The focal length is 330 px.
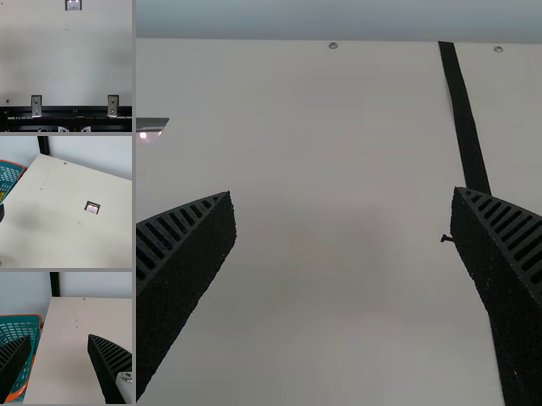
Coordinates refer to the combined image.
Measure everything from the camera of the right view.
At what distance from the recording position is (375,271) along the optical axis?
293 millimetres

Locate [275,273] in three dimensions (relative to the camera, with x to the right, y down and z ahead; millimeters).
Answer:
(-55, 62, 299)

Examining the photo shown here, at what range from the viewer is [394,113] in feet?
1.38

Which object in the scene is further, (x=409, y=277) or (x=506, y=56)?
(x=506, y=56)

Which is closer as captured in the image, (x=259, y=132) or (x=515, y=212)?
(x=515, y=212)

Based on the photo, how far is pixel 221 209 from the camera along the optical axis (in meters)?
0.12

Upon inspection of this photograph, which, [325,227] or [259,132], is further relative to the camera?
[259,132]

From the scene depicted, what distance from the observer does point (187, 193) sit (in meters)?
0.36

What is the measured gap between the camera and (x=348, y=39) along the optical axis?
0.58 m

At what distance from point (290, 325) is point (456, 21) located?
0.54m

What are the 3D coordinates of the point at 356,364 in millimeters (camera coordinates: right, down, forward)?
(13, 122, 249)

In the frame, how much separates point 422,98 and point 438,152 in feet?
0.34

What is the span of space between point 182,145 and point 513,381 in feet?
1.34

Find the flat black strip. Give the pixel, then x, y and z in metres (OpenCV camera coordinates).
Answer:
(463, 119), at (0.157, -0.105, 0.406)

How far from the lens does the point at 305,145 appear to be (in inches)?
15.49

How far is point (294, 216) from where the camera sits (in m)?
0.33

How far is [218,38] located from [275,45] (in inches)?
5.29

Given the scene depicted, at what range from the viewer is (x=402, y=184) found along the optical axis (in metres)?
0.35
